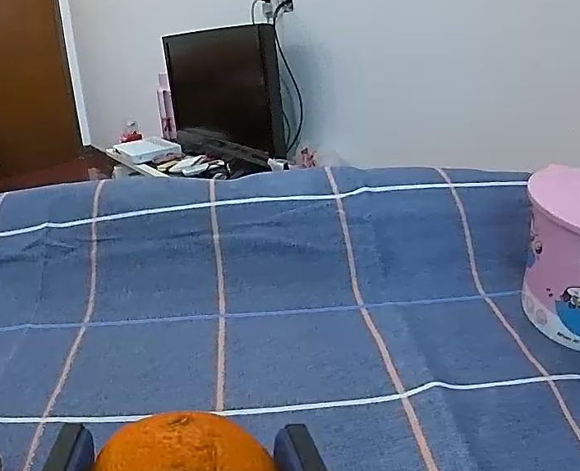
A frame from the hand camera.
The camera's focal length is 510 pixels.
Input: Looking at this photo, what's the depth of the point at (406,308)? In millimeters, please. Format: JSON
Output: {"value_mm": 311}
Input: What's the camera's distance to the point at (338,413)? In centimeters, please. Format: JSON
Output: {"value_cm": 22.4}
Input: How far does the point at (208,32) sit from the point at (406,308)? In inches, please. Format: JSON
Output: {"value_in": 64.2}
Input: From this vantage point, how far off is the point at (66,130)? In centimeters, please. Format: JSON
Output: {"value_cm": 400.7}
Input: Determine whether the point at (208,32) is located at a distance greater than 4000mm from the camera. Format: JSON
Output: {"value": false}
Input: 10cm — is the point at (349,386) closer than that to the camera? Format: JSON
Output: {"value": false}
